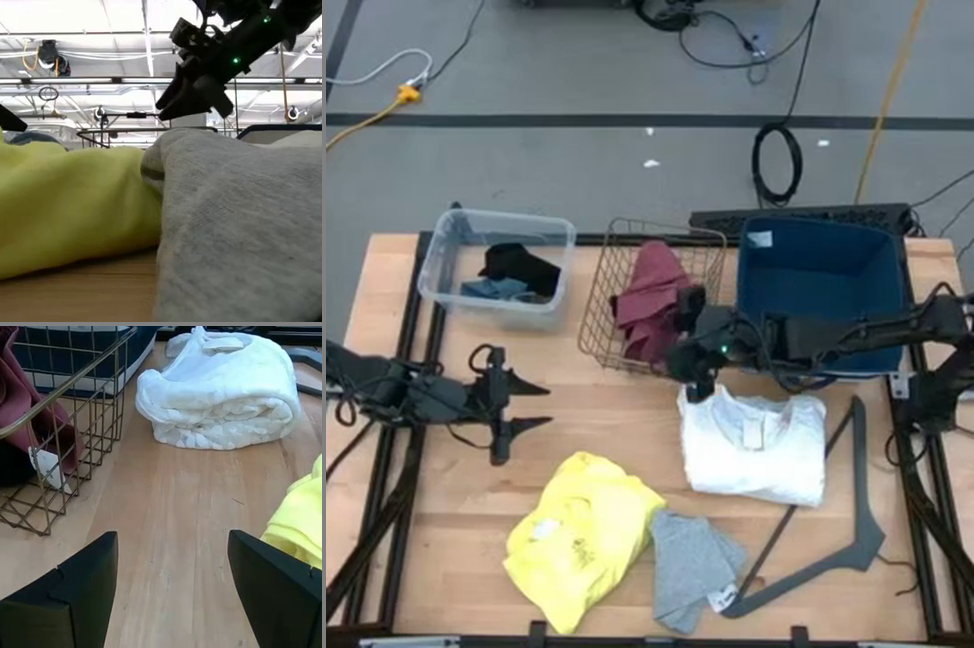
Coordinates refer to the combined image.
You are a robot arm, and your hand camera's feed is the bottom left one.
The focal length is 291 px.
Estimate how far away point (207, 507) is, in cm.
27.1
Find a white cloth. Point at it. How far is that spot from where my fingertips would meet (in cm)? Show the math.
Where the fingertips would meet: pixel (171, 541), depth ≈ 11.0 cm
White cloth: pixel (218, 389), depth ≈ 29.1 cm
Forward = object depth − fingertip depth = 29.1 − 11.0 = 18.1 cm
Right of the fingertips ≈ 6.4 cm
Down from the fingertips ≈ -12.1 cm
Total distance = √(forward² + right² + down²) = √(18.1² + 6.4² + (-12.1)²) = 22.7 cm
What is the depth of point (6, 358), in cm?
25.9
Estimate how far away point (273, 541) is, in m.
0.205
